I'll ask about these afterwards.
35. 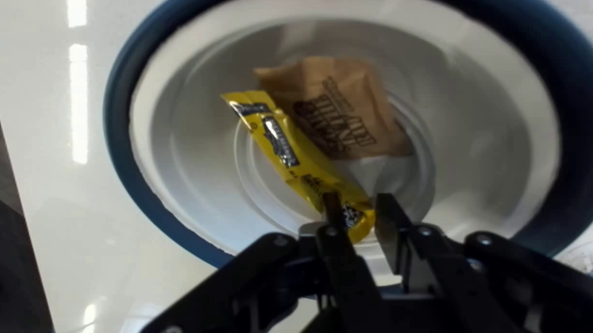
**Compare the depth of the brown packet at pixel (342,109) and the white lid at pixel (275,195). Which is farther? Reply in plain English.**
The white lid, by depth.

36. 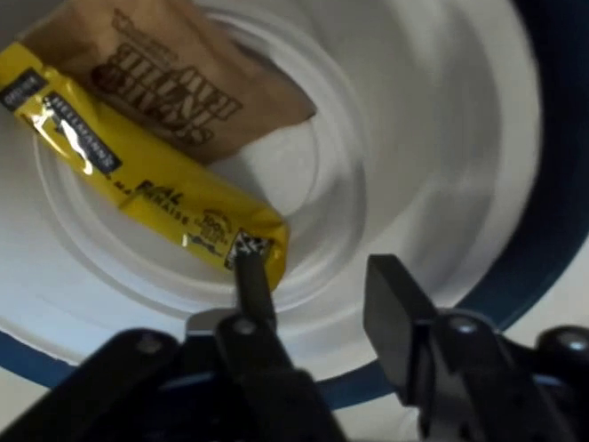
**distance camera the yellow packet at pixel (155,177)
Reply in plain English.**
It's about 17.0 cm away.

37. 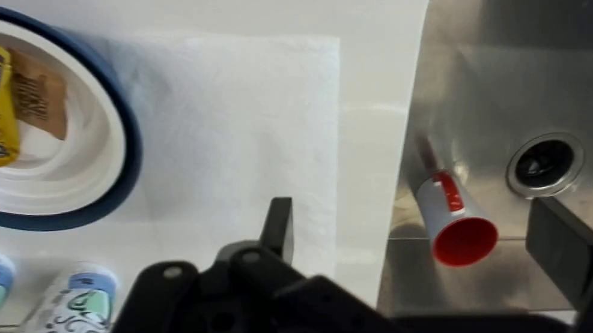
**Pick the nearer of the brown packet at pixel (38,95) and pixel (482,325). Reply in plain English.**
Pixel (482,325), by the look of it.

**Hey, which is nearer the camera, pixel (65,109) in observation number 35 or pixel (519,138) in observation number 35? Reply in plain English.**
The closer one is pixel (519,138) in observation number 35.

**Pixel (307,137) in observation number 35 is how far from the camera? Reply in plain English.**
That's 14.5 cm.

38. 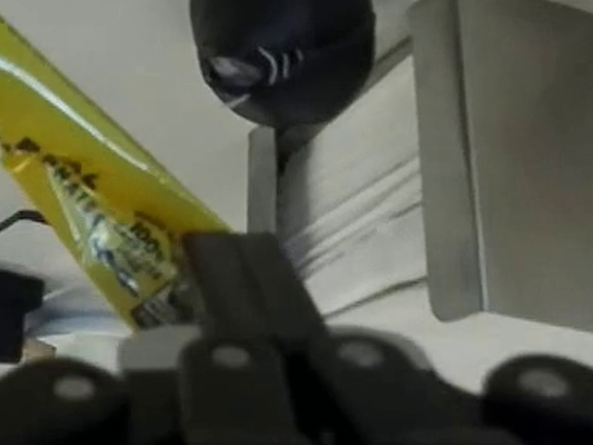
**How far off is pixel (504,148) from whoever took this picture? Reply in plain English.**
The depth is 37.9 cm.

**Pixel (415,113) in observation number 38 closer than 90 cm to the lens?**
yes

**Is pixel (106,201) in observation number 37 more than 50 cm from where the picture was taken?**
no

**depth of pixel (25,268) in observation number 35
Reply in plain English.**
237.7 cm or so.

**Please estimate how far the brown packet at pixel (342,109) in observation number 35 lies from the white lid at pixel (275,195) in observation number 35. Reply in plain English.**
I'd say 7.4 cm.

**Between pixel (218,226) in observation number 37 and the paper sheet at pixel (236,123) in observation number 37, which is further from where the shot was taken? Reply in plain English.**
Pixel (218,226) in observation number 37 is farther.

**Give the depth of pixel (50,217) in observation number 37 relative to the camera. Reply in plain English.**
Close to 36.6 cm.

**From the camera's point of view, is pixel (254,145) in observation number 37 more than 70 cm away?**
no

